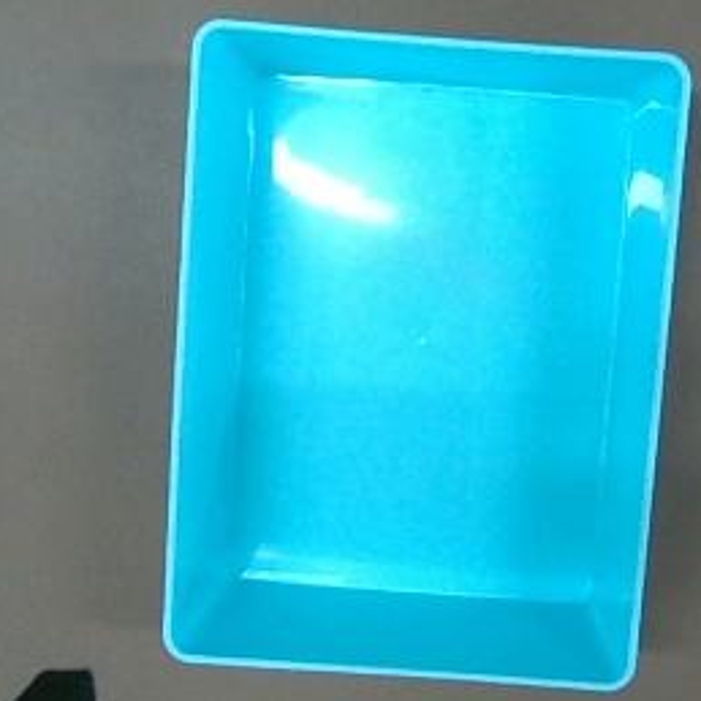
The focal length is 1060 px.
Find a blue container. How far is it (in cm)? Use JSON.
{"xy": [430, 237], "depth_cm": 61.4}
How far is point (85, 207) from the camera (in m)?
0.607
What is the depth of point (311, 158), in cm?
60.9
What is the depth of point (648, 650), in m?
0.634
